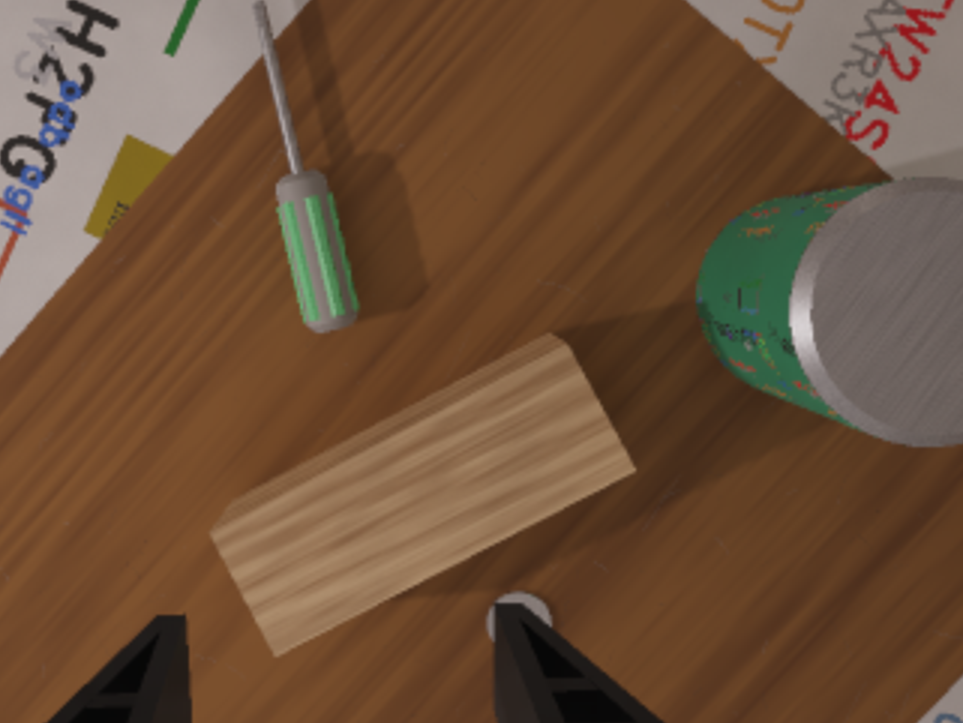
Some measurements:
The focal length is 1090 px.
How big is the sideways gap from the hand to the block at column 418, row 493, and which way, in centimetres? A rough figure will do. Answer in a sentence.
Seen from the wrist camera, the block at column 418, row 493 is offset from the fingertips by 3 cm right.
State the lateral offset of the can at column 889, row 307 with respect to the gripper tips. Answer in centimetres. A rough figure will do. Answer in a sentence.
To be in line with the can at column 889, row 307, the fingertips should slide 15 cm right.
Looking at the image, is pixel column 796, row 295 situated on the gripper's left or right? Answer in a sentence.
Measured against the claw, pixel column 796, row 295 lies right.
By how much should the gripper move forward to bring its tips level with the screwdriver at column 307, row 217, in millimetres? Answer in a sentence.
Projected onto the approach axis, the distance from the fingertips to the screwdriver at column 307, row 217 comes to 272 mm.
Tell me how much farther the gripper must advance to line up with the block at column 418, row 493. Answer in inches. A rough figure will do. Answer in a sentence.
To be level with the block at column 418, row 493, the gripper must still advance 9 in.
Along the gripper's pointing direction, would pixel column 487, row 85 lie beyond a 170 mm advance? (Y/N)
Y
